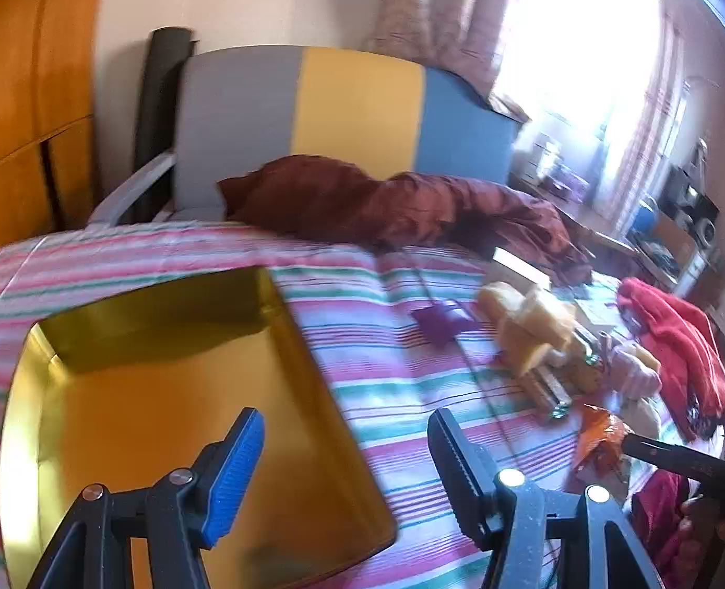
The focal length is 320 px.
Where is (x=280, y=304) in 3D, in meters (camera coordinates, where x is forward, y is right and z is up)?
(0.289, -0.076, -0.009)

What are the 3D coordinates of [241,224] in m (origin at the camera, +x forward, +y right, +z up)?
(0.468, -0.185, 0.112)

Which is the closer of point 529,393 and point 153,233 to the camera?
point 529,393

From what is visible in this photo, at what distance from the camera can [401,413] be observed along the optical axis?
10.47 inches

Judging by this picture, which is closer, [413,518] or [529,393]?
[413,518]

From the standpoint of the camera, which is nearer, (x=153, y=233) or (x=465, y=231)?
(x=153, y=233)

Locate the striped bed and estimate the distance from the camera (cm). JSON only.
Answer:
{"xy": [394, 380], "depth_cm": 29.3}

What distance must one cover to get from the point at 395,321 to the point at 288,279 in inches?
5.39

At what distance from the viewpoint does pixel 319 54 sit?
0.770m

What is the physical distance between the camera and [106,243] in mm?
390

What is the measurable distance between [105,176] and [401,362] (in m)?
1.443

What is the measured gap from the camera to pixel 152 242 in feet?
1.328

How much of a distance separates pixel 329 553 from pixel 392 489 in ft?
0.227

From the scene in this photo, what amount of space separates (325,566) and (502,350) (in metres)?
0.298

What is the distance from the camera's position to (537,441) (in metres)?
0.260

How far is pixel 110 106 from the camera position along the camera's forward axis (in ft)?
2.702

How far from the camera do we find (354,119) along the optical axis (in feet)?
2.845

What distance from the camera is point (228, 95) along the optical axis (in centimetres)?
76.9
